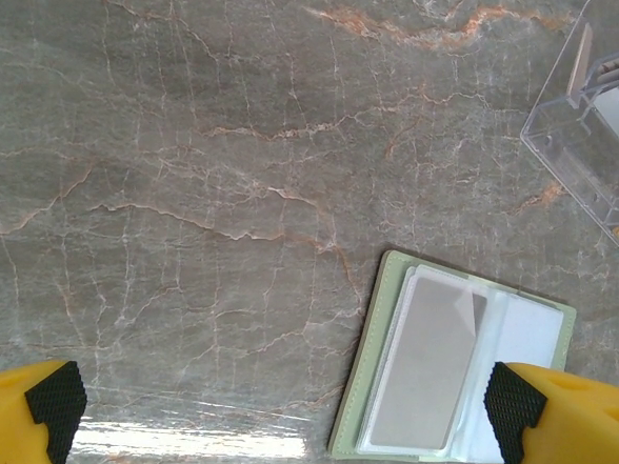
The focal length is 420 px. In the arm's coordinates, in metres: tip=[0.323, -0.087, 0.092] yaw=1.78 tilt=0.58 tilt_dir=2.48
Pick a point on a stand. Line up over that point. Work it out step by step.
Stand: at (579, 133)
Going straight down, the gripper lands at: (195, 299)
Gap right in the picture ≈ 0.227 m
Gap up in the picture ≈ 0.073 m
Picture right, in the arm's axes = (cos(yaw), sin(yaw)) = (cos(1.78), sin(1.78)) = (-0.208, 0.978)
Picture up, in the arm's axes = (-sin(yaw), cos(yaw)) = (-0.978, -0.208)
Move = gap right · picture right + gap up · picture up = 0.227 · (-0.208, 0.978) + 0.073 · (-0.978, -0.208) = (-0.119, 0.207) m
Target = tip + move = (0.323, -0.087) + (-0.119, 0.207) = (0.204, 0.120) m
Distance to move = √((-0.119)² + 0.207²) = 0.239 m
Lined up before moving (within 0.02 m)? 0.239 ≥ 0.02, so no
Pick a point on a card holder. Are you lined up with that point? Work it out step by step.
Card holder: at (371, 375)
Going straight down, the gripper lands at: (195, 299)
Gap right in the picture ≈ 0.083 m
Gap up in the picture ≈ -0.047 m
Picture right, in the arm's axes = (cos(yaw), sin(yaw)) = (cos(1.78), sin(1.78)) = (-0.208, 0.978)
Picture up, in the arm's axes = (-sin(yaw), cos(yaw)) = (-0.978, -0.208)
Move = gap right · picture right + gap up · picture up = 0.083 · (-0.208, 0.978) + (-0.047) · (-0.978, -0.208) = (0.029, 0.091) m
Target = tip + move = (0.323, -0.087) + (0.029, 0.091) = (0.352, 0.004) m
Distance to move = √(0.029² + 0.091²) = 0.096 m
Lined up (within 0.02 m)? 0.096 ≥ 0.02, so no
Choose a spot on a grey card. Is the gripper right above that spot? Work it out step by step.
Grey card: at (434, 366)
Going straight down, the gripper lands at: (195, 299)
Gap right in the picture ≈ 0.120 m
Gap up in the picture ≈ -0.049 m
Picture right, in the arm's axes = (cos(yaw), sin(yaw)) = (cos(1.78), sin(1.78)) = (-0.208, 0.978)
Picture up, in the arm's axes = (-sin(yaw), cos(yaw)) = (-0.978, -0.208)
Move = gap right · picture right + gap up · picture up = 0.120 · (-0.208, 0.978) + (-0.049) · (-0.978, -0.208) = (0.023, 0.128) m
Target = tip + move = (0.323, -0.087) + (0.023, 0.128) = (0.346, 0.041) m
Distance to move = √(0.023² + 0.128²) = 0.130 m
Lined up (within 0.02 m)? 0.130 ≥ 0.02, so no
